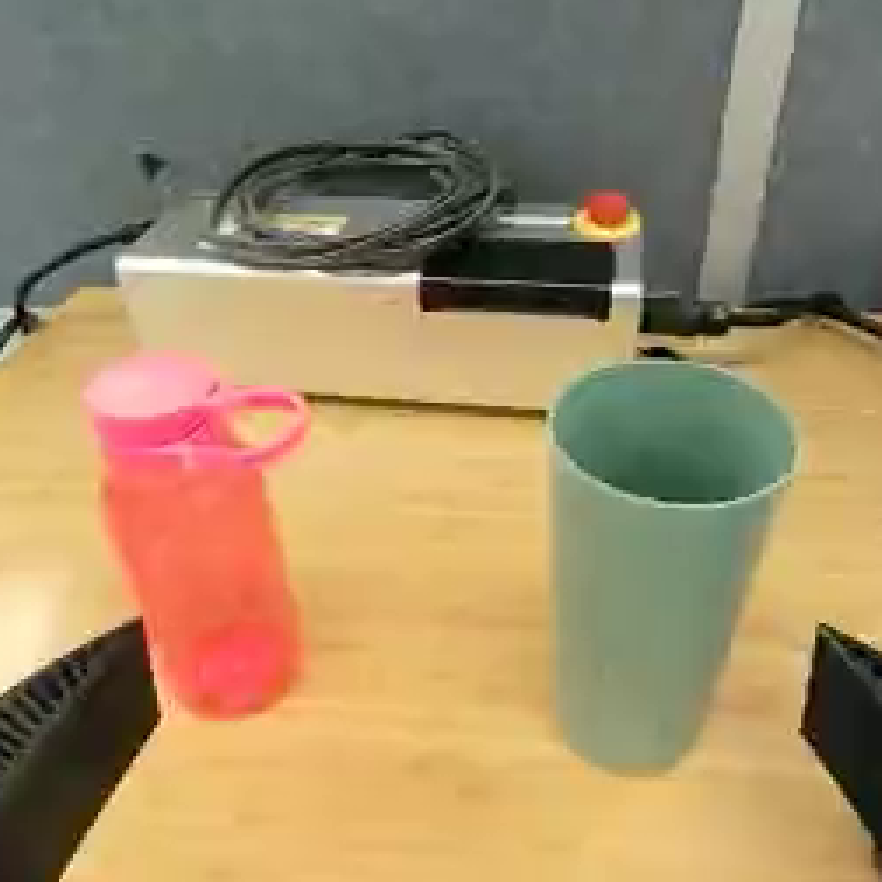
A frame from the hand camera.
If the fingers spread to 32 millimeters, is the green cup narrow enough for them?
no
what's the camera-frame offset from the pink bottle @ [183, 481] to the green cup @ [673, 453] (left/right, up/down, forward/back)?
183 millimeters right / 10 millimeters up / 41 millimeters forward
